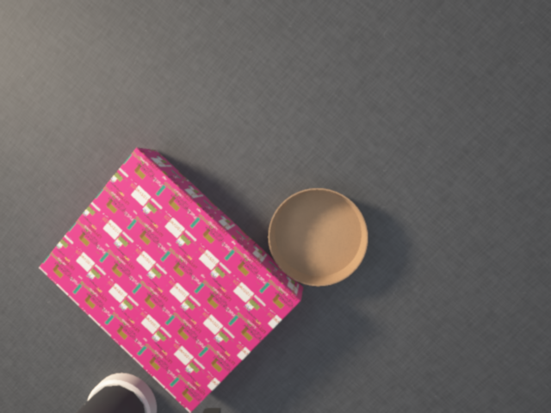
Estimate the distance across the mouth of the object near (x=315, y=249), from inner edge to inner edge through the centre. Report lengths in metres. Around 0.11 m
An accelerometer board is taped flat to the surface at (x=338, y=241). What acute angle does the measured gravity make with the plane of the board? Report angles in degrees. Around 90°
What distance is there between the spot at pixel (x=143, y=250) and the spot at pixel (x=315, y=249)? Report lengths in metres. Around 0.20 m
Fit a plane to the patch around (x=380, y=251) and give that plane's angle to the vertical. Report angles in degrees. Around 90°
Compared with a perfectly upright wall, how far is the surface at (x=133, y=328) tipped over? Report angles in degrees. Around 90°
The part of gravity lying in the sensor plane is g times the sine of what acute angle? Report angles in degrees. Around 9°
